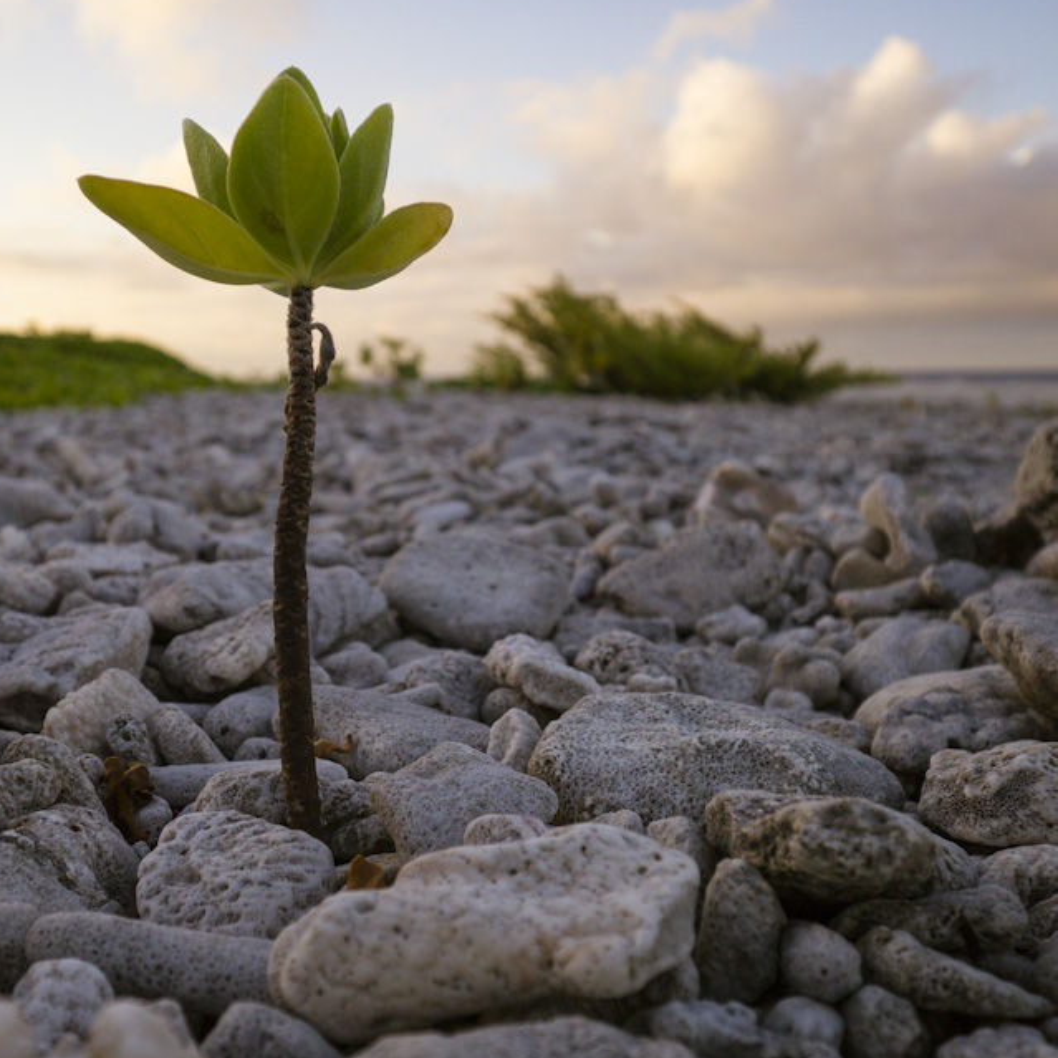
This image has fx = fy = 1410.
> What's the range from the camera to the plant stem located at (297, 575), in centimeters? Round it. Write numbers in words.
thirty-seven centimetres
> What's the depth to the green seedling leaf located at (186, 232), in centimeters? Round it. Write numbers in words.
thirty-five centimetres
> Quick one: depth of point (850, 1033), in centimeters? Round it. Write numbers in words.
thirty-one centimetres
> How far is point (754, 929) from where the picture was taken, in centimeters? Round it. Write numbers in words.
thirty-three centimetres
